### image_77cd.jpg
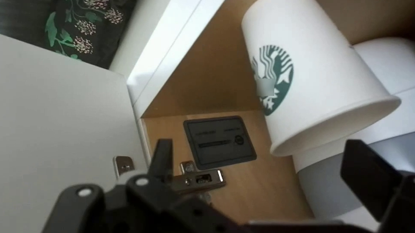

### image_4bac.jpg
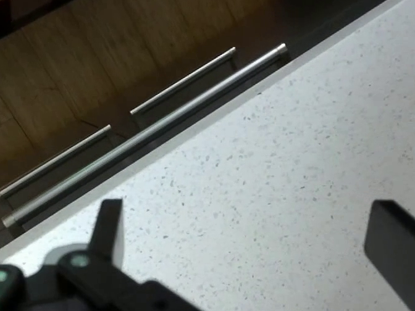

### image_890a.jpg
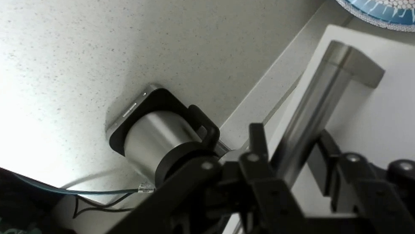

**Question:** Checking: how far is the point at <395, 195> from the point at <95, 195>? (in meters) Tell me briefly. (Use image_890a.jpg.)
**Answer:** I get 0.724 meters.

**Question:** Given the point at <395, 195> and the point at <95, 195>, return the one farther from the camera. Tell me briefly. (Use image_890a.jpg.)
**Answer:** The point at <95, 195> is more distant.

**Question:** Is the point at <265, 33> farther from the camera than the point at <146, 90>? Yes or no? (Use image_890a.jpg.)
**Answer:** Yes

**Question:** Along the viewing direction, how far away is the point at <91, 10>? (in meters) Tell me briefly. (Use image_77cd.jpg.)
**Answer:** Roughly 1.104 meters.

